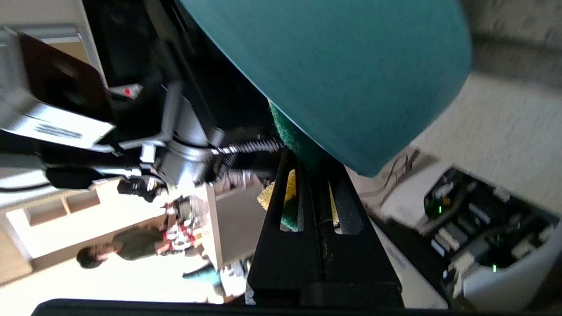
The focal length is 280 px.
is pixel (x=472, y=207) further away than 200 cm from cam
nope
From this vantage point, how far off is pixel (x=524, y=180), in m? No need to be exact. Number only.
0.27
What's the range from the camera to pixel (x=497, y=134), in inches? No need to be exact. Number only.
11
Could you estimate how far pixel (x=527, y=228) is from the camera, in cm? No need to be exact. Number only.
96
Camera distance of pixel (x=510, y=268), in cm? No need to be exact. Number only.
100
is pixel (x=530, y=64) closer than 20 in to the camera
yep
